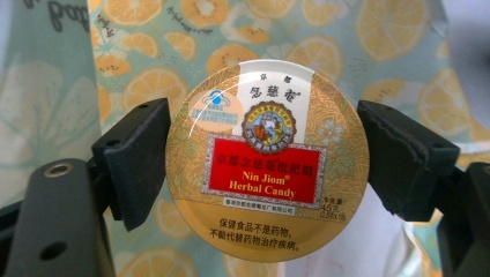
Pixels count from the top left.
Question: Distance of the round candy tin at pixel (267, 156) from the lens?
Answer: 7.8 cm.

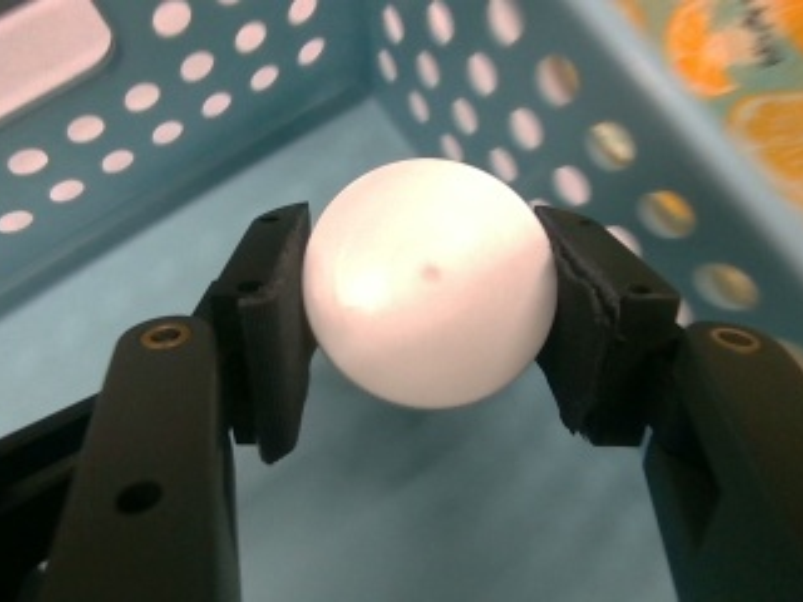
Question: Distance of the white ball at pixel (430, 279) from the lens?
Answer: 7.7 cm.

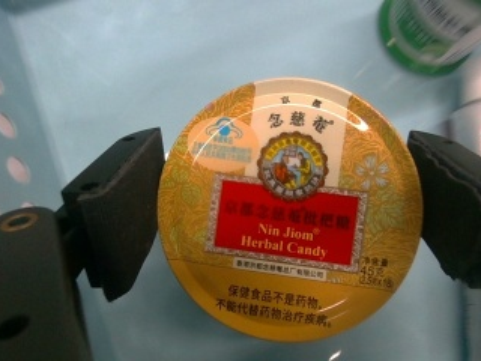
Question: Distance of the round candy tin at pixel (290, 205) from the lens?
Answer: 7.2 cm.

